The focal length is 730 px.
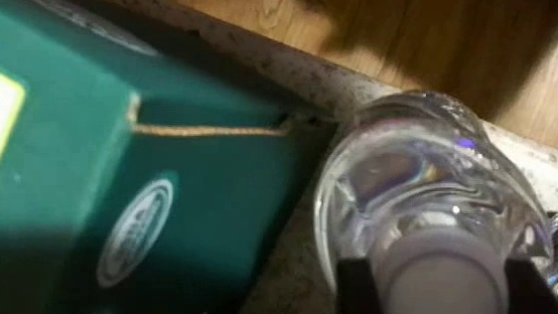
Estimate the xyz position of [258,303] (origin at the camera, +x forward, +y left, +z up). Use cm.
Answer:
(45.8, 1.3, -9.3)

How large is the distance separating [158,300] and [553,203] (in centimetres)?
26.1

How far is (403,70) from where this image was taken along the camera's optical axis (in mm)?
1266

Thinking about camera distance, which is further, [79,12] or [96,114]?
[79,12]

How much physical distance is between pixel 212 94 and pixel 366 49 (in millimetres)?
1082

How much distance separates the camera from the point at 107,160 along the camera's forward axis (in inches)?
6.60

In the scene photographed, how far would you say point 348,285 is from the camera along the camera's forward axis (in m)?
0.15

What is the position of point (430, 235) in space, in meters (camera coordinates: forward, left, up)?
(0.158, -0.033, -0.017)

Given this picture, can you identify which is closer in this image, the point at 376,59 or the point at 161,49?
the point at 161,49

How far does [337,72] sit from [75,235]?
0.977 ft

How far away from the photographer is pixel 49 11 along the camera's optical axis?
20.9 centimetres

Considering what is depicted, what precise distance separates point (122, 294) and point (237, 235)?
0.12 m

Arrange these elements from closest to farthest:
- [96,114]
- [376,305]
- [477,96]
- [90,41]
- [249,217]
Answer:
1. [376,305]
2. [96,114]
3. [90,41]
4. [249,217]
5. [477,96]

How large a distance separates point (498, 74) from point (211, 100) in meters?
1.10

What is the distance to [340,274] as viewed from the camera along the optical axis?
155mm

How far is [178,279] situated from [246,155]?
0.05 m

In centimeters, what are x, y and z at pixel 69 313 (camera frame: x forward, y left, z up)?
(18.8, 5.5, -4.1)

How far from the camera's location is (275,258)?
0.46 meters

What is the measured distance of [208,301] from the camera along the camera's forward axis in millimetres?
350

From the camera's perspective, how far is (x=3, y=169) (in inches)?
6.80

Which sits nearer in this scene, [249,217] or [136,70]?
[136,70]

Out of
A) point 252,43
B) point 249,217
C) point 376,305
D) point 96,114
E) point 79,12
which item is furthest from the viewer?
point 252,43

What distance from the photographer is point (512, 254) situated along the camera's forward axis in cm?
18.1
